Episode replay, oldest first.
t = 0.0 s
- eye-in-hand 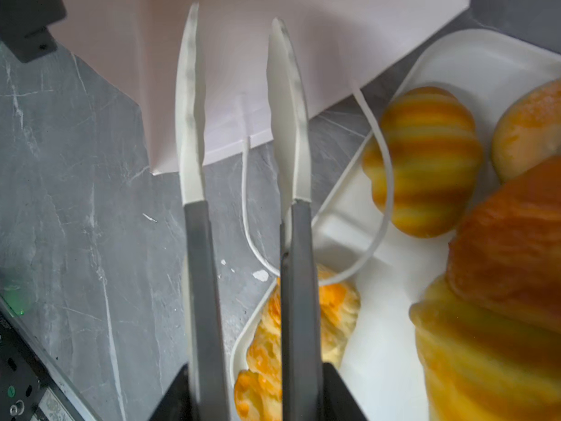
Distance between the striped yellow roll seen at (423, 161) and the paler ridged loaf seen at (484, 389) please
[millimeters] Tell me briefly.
115 mm or so.
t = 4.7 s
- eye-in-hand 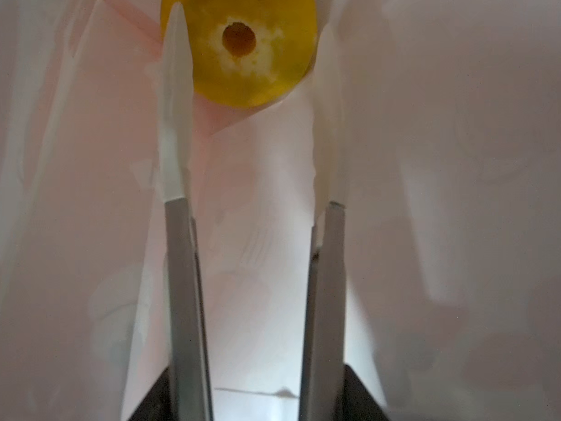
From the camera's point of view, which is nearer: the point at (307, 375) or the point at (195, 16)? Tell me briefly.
Looks like the point at (307, 375).
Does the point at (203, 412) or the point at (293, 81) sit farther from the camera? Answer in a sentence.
It would be the point at (293, 81).
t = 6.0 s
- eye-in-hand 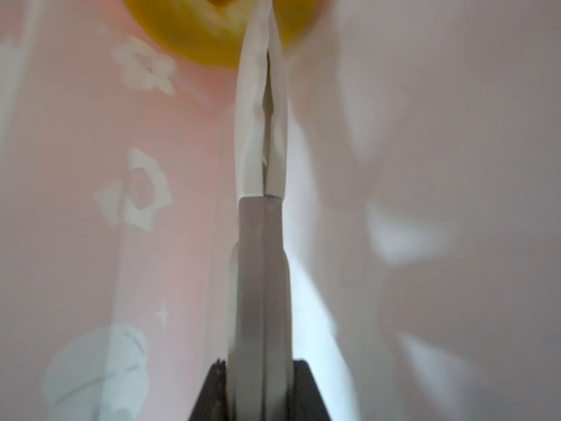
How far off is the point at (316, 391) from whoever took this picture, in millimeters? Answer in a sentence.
I'd estimate 84 mm.
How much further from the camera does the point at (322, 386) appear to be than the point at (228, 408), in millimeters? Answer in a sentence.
My estimate is 86 mm.
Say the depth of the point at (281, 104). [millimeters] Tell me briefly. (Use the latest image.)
Approximately 98 mm.
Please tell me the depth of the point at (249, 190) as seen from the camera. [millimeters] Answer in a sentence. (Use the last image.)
It's 90 mm away.
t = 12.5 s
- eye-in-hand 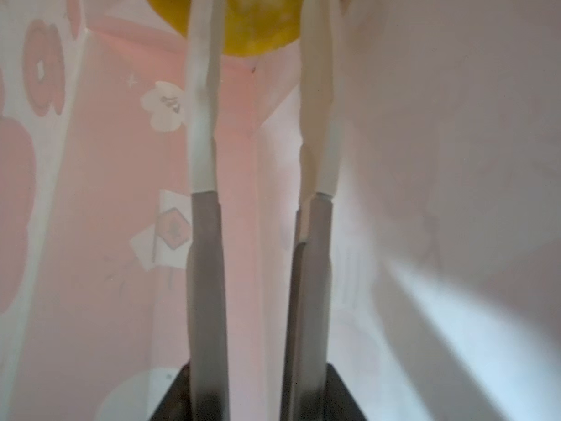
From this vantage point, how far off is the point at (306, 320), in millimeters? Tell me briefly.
Depth: 82 mm.
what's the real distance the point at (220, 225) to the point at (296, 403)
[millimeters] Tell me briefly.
Around 46 mm.
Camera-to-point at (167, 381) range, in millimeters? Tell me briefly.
256 mm or so.
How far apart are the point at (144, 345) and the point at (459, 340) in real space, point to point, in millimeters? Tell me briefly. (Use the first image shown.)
249 mm or so.
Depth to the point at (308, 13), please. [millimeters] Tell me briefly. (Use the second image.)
Estimated at 148 mm.
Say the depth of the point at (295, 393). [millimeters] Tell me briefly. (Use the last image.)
79 mm or so.
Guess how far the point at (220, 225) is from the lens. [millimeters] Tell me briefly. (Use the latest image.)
Approximately 81 mm.
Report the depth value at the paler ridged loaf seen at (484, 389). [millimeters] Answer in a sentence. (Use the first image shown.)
The camera is 167 mm from the paler ridged loaf seen at (484, 389).
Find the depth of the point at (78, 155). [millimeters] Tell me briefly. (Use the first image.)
Roughly 330 mm from the viewpoint.
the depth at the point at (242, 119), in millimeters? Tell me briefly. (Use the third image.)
94 mm or so.
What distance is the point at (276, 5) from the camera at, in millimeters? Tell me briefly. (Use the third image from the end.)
Looks like 143 mm.
